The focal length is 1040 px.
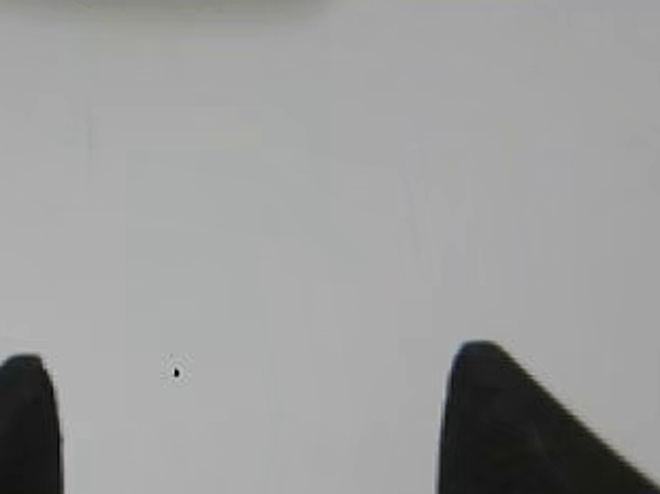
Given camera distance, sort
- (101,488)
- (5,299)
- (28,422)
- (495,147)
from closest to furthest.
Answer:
1. (28,422)
2. (101,488)
3. (5,299)
4. (495,147)

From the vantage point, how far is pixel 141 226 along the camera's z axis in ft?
1.347

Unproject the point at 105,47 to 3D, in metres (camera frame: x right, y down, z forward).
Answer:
(-0.102, -0.091, 0.468)

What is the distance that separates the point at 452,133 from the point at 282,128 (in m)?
0.074

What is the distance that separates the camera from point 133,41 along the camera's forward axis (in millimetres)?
472

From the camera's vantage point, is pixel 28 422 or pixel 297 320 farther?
pixel 297 320

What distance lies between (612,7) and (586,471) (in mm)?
455

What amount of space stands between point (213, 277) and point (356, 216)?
65mm

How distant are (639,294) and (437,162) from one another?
0.096m

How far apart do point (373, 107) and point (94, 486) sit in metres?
0.205

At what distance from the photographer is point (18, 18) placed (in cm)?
47.5

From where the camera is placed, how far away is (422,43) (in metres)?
0.487

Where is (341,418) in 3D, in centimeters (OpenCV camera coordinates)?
(0.4, 6.0, 37.0)

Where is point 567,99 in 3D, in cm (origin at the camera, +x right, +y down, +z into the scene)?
(10.6, -6.6, 47.3)

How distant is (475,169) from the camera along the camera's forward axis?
17.46 inches

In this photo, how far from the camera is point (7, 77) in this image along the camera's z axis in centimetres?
45.3

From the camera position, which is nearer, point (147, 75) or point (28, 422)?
point (28, 422)

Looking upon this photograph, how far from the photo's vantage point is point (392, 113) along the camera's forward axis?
459mm

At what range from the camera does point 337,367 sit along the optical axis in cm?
38.2

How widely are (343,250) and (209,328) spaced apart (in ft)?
0.209

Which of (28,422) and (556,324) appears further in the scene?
(556,324)

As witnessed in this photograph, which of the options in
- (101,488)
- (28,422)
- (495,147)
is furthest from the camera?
(495,147)

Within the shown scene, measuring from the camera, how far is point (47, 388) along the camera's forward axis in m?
0.109
